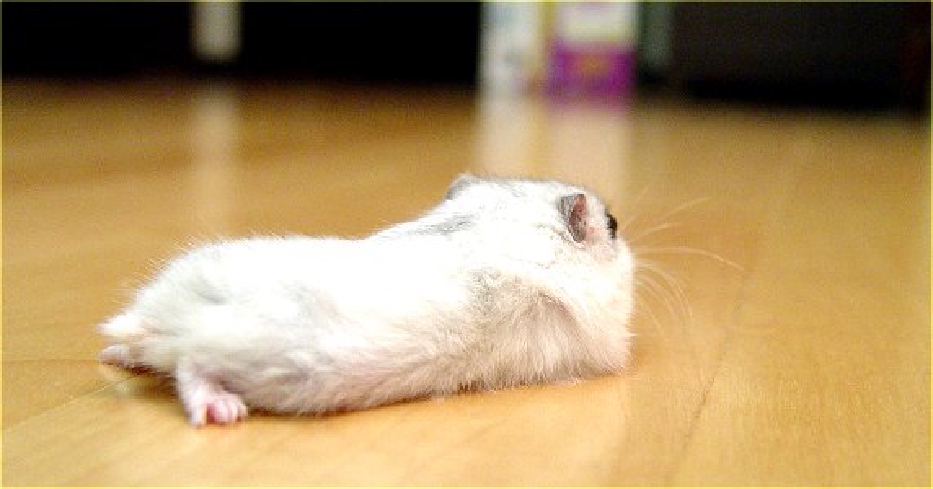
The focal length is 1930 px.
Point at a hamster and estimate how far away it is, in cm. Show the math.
Location: (390, 307)
Edge pixels: (101, 356), (630, 268)
Span in the image = sqrt((630 - 101)^2 + (356 - 268)^2) = 536 px
Real span: about 8.5 cm
Distance from the camera = focal length * real span / span in the image = 1930 * 8.5 / 536 = 30.6 cm
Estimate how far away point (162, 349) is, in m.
0.305
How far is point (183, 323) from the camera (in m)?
0.300
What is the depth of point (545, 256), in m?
0.324
